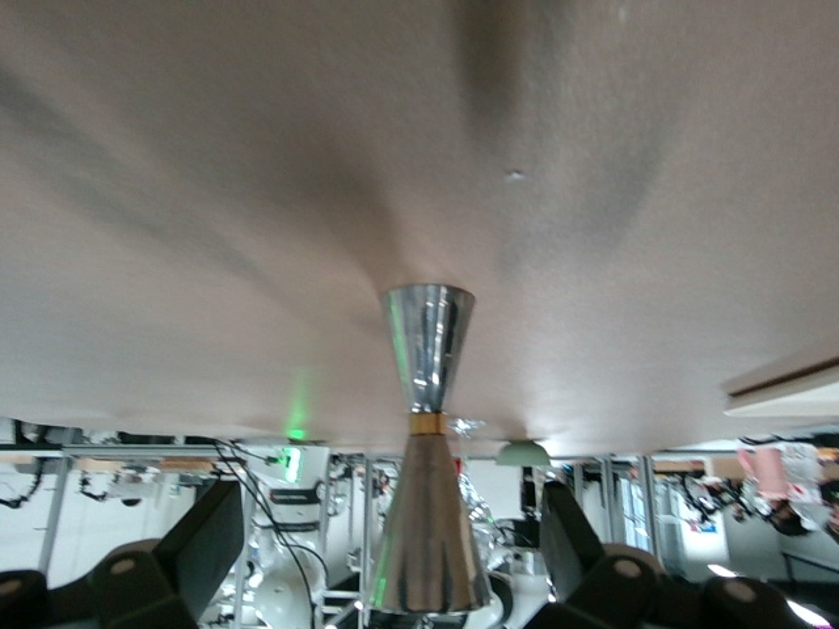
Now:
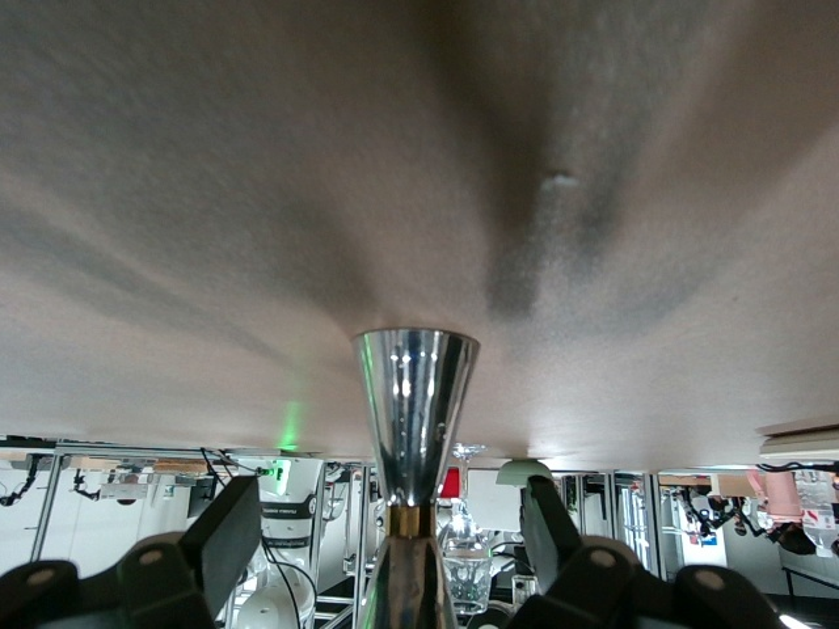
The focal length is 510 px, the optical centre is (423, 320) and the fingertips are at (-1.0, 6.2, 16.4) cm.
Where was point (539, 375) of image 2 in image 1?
[529, 334]
